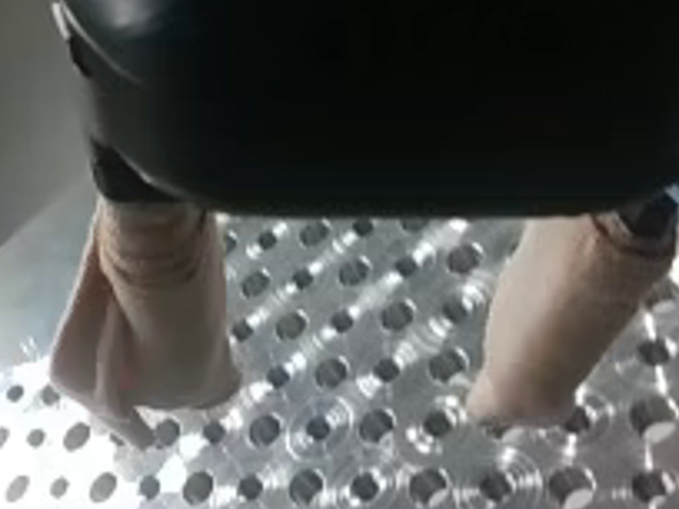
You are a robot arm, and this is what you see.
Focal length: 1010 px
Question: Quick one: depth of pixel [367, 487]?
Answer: 0.206 m.

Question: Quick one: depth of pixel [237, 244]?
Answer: 0.269 m.

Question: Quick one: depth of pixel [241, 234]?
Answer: 0.270 m.

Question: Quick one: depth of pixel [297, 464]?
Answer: 0.218 m.

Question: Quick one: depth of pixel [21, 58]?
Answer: 1.913 m.

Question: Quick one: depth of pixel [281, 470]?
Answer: 0.219 m.

